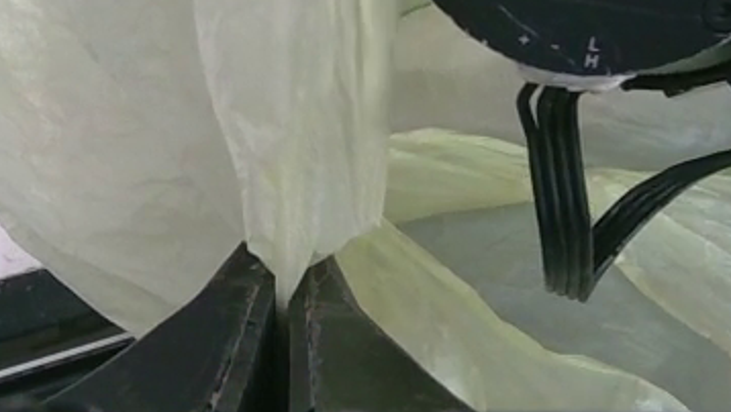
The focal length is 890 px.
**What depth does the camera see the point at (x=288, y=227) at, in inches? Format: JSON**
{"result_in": 4.9}

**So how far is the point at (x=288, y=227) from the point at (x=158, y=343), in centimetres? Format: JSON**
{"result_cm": 3.4}

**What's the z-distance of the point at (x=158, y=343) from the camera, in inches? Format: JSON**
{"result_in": 3.7}

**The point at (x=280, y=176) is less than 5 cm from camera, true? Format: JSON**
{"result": false}

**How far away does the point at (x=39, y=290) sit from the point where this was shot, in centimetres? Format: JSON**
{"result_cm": 28.8}

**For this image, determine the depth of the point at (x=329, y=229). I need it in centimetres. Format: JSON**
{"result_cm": 12.7}

